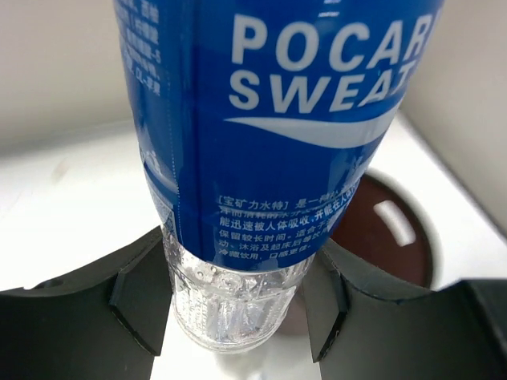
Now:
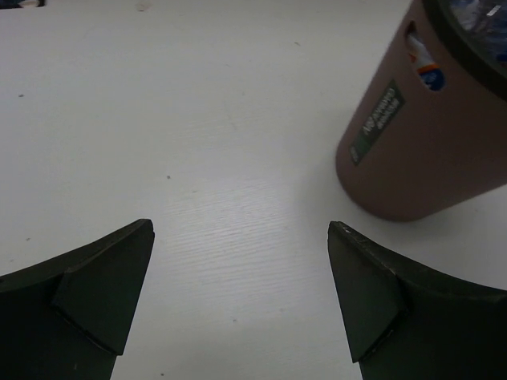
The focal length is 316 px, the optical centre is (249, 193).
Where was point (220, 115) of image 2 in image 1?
hidden
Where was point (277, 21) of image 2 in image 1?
hidden
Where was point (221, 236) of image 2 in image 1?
out of view
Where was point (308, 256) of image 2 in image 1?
out of view
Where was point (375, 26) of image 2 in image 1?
hidden
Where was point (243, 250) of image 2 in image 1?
out of view
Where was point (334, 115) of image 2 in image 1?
hidden
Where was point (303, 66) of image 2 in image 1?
hidden
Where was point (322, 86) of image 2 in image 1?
hidden
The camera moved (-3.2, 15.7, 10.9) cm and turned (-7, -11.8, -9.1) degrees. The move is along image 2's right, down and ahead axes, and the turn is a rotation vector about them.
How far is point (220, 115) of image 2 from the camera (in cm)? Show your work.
Match in image 1: hidden, so can't triangulate
Depth ~ 44.7 cm
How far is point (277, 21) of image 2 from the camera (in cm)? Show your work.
Match in image 1: hidden, so can't triangulate
Depth ~ 52.8 cm
